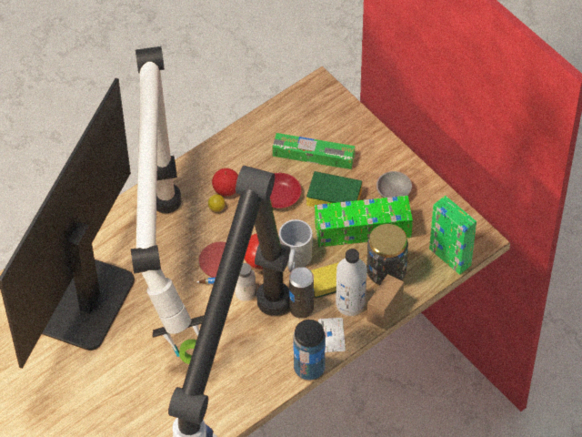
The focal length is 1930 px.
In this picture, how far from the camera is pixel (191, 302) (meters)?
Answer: approx. 4.28 meters
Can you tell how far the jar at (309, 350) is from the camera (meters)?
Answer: approx. 4.06 meters
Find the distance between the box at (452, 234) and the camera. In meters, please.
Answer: approx. 4.23 meters
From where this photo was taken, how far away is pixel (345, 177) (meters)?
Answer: approx. 4.43 meters
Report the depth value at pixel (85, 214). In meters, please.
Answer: approx. 4.10 meters
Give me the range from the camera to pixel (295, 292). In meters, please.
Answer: approx. 4.17 meters
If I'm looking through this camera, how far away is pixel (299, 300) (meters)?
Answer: approx. 4.19 meters
